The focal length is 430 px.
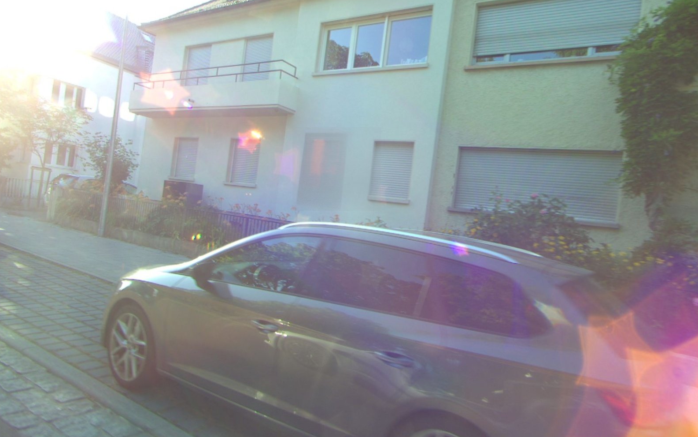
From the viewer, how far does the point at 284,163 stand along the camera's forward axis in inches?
483

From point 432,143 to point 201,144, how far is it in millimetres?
8338

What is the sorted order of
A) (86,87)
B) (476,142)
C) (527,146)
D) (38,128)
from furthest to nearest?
(86,87) > (38,128) > (476,142) > (527,146)

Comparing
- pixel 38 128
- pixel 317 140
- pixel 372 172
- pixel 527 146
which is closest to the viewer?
pixel 527 146

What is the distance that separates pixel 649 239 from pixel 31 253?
11504 millimetres

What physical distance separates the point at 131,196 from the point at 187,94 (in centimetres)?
367

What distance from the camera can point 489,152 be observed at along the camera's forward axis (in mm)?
9260

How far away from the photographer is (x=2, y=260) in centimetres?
798

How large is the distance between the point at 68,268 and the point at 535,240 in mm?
7691

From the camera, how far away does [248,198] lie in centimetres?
1320

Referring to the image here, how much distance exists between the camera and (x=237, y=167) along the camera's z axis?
13789mm

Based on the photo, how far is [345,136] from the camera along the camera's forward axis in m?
11.1

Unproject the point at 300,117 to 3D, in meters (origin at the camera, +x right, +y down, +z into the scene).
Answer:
(-1.30, -2.66, 12.03)

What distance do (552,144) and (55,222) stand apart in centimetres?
1416

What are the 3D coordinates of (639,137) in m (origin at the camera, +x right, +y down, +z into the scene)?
(4.75, -1.28, 6.83)

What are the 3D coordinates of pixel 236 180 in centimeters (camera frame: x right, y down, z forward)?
(-348, -113, 1375)

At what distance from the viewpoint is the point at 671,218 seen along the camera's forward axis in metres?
7.34

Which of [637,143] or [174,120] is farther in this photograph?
[174,120]

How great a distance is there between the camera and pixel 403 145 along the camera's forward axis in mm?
10302

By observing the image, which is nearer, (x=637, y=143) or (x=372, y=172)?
(x=637, y=143)

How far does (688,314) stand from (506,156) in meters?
4.71

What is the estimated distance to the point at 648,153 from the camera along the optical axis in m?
6.62
